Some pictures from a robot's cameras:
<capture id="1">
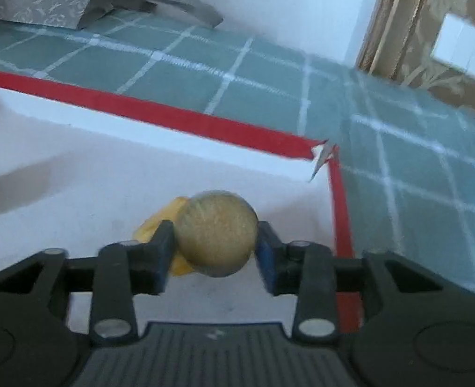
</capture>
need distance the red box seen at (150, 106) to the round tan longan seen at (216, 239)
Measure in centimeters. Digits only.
16.0
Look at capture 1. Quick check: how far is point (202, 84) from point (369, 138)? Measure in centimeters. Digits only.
19.0
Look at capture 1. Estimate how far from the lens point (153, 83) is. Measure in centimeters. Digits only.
33.9
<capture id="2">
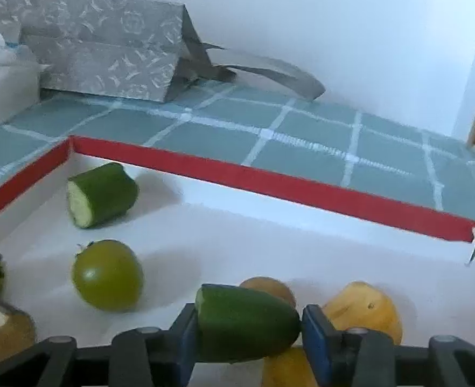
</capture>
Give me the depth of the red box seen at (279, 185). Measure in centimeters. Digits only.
27.0
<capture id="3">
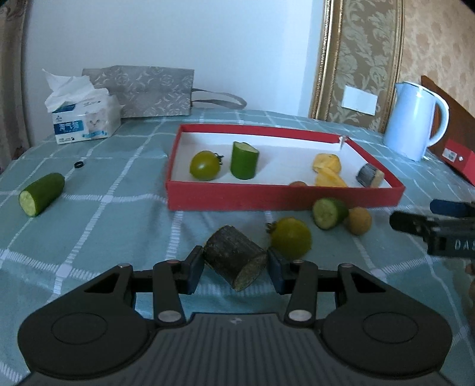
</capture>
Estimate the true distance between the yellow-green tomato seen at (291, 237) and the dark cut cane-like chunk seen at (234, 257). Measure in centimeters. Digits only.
5.4
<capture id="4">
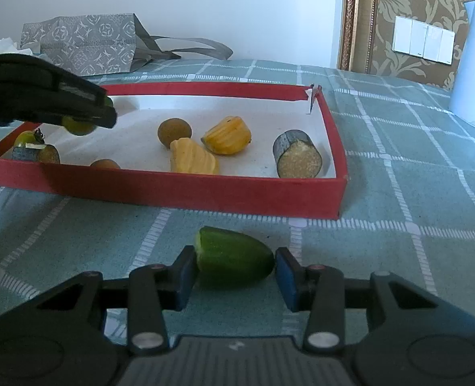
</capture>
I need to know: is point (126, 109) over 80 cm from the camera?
Nope.
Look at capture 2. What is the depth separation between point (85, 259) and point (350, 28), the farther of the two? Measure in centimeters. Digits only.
44.9
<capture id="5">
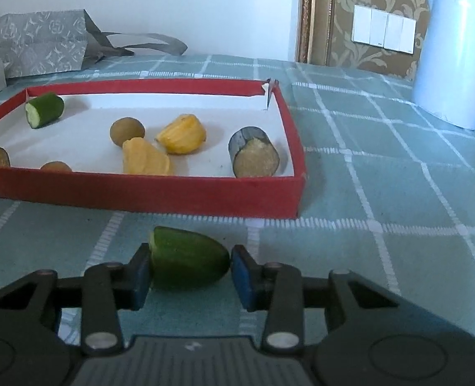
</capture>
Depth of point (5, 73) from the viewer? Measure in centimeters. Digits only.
43.4
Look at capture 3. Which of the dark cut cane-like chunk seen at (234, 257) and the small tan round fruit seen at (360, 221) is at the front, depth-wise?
dark cut cane-like chunk
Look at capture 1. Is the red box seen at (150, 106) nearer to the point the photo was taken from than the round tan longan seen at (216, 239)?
Nope.
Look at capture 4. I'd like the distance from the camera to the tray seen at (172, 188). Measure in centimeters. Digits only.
19.6
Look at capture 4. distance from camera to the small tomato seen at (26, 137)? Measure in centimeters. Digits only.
23.3
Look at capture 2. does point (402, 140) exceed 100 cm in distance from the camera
Nope.
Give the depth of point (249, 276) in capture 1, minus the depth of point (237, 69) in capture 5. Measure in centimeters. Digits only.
-31.2
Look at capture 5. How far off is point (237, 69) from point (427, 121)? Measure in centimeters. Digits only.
33.2
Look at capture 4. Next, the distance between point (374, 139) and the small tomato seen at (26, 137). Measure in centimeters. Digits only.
36.4
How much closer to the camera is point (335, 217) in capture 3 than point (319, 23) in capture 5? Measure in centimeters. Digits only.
40.4
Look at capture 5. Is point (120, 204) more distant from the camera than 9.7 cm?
Yep.
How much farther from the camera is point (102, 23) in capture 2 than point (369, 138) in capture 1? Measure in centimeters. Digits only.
7.3
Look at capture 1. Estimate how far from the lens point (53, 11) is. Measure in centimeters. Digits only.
37.2
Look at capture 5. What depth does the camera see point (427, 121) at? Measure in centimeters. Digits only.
40.3
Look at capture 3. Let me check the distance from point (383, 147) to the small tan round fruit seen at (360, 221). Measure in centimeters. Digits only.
50.6
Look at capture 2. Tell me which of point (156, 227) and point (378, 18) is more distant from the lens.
point (378, 18)
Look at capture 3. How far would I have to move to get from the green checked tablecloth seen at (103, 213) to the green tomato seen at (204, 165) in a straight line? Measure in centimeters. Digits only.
12.3
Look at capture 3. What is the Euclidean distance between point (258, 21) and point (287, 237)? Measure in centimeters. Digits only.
80.5
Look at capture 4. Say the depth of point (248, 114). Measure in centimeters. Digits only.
33.8
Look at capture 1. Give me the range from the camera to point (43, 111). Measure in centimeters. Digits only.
24.9
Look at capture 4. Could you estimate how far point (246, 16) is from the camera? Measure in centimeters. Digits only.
68.4
